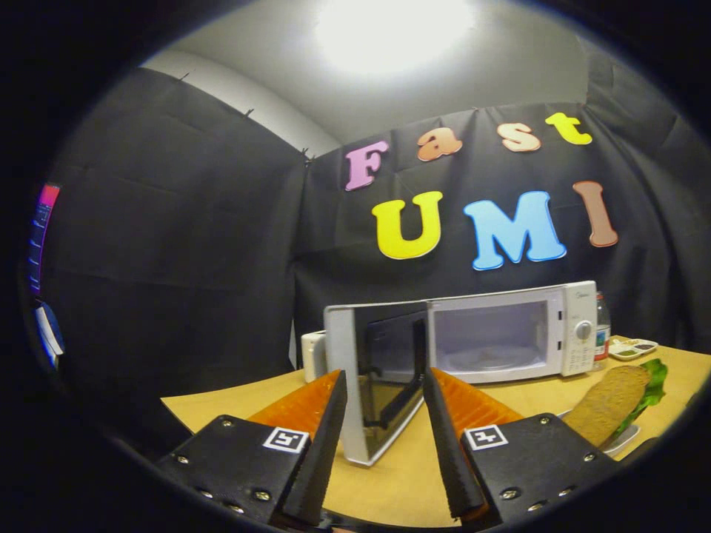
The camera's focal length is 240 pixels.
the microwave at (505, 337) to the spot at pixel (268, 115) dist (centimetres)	240.6
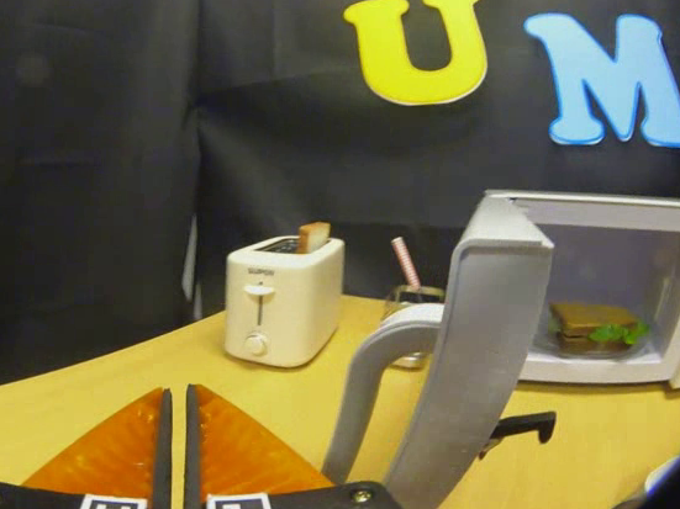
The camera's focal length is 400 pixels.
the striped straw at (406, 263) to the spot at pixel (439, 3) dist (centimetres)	62.9
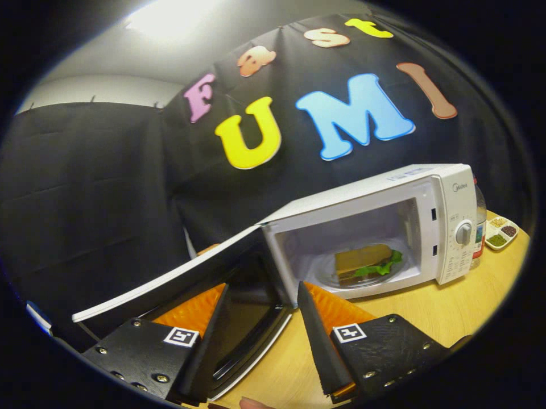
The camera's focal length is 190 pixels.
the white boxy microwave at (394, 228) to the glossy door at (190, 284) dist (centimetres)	52.8
